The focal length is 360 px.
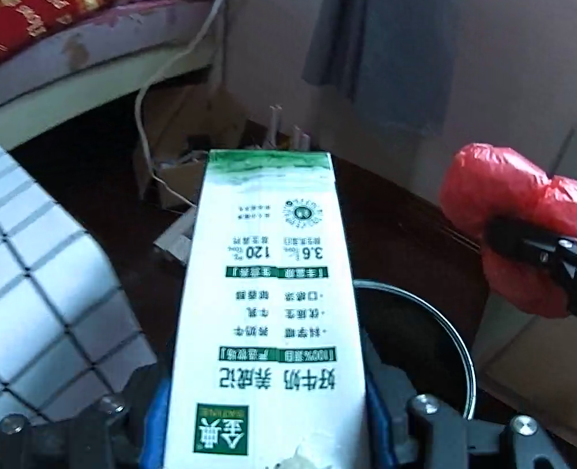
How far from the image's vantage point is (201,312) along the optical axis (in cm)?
9.8

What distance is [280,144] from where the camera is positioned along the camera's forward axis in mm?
993

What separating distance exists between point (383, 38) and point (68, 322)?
611mm

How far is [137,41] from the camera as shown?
2.202 ft

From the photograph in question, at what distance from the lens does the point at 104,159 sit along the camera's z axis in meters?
0.965

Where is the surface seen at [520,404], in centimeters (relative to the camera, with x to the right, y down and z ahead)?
(45.0, 31.5, 51.0)

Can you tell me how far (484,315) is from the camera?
689 mm

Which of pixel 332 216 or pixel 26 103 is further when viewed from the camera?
pixel 26 103

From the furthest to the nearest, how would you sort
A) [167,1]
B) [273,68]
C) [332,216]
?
1. [273,68]
2. [167,1]
3. [332,216]

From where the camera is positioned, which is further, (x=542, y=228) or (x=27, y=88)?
(x=27, y=88)

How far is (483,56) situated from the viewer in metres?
0.582

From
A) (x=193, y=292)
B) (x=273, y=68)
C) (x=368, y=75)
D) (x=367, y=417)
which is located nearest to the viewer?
(x=367, y=417)

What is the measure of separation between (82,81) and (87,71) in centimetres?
2.5

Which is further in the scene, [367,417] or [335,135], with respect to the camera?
[335,135]

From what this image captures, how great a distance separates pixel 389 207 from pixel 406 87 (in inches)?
15.61

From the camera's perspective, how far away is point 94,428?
0.201 ft

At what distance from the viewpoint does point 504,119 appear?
0.627 m

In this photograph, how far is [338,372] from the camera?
0.088 m

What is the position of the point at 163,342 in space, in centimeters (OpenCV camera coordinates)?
(-22.2, 19.3, 58.0)

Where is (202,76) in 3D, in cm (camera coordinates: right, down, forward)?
(-24.8, -47.3, 95.6)

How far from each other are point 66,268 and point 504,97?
30.93 inches

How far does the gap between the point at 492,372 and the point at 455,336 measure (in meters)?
0.256

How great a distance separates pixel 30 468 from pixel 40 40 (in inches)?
28.35
